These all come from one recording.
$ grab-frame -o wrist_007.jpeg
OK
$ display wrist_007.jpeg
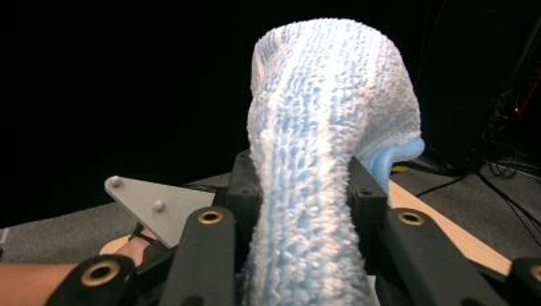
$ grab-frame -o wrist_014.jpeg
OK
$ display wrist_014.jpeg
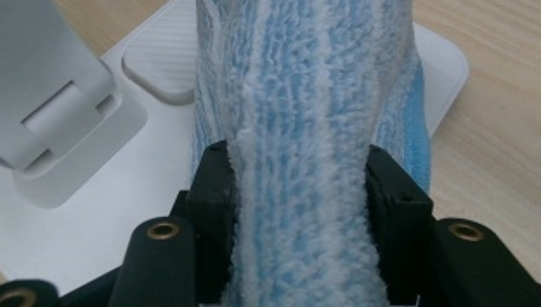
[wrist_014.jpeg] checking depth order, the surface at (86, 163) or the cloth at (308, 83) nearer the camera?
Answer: Depth-wise, of the surface at (86, 163) and the cloth at (308, 83), the nearer is the cloth at (308, 83).
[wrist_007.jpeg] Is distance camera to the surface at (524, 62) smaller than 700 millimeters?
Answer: no
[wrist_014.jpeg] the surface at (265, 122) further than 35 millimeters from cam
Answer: yes
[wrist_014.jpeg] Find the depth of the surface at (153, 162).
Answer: The camera is separated from the surface at (153, 162) by 133 millimeters.
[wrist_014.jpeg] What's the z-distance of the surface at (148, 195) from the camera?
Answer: The camera sees the surface at (148, 195) at a depth of 127 millimeters.
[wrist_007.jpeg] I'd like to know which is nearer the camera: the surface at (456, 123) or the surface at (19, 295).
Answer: Of the surface at (456, 123) and the surface at (19, 295), the one in front from the camera's view is the surface at (19, 295).
